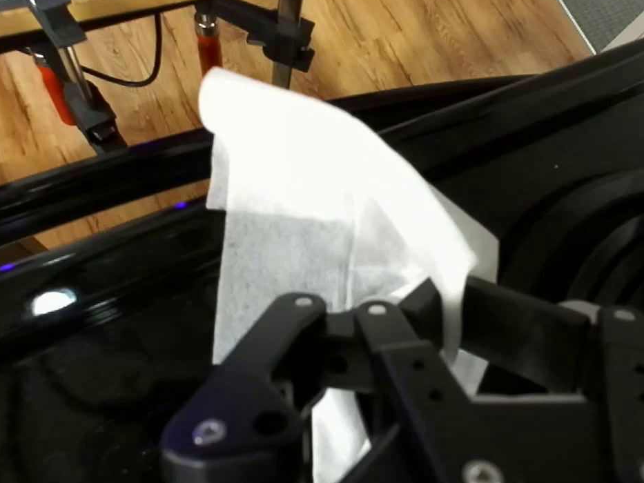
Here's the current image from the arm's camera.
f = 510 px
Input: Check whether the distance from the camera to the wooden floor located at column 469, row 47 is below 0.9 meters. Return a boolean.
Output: False
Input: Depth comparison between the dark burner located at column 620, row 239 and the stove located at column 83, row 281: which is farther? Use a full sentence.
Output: Out of the dark burner located at column 620, row 239 and the stove located at column 83, row 281, the one further from the camera is the dark burner.
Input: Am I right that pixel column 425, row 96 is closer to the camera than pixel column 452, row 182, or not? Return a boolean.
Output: False
